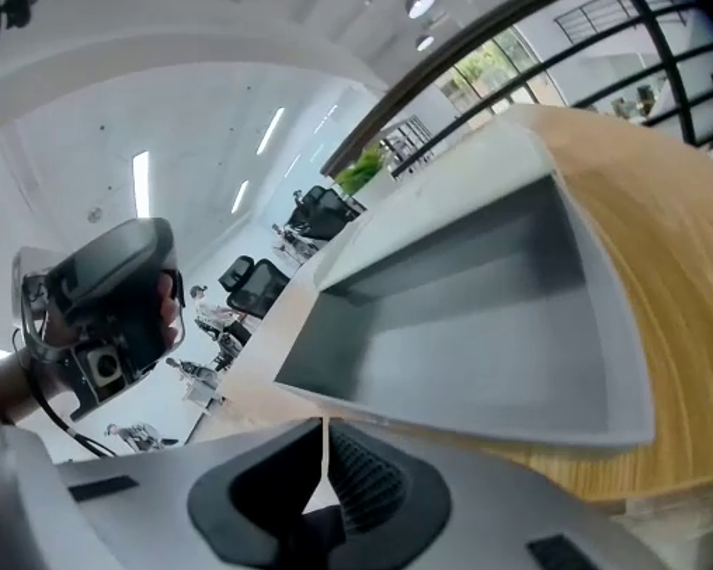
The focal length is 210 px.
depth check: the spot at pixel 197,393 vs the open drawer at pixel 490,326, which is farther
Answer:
It would be the spot at pixel 197,393.
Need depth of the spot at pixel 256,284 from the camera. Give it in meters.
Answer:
About 1.60m.
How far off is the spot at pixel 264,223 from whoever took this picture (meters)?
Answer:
I'd estimate 5.81m.
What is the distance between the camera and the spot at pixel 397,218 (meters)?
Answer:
I'd say 0.21m.
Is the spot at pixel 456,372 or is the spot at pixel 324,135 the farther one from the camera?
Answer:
That would be the spot at pixel 324,135.
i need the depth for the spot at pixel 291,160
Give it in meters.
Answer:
Close to 5.04m.
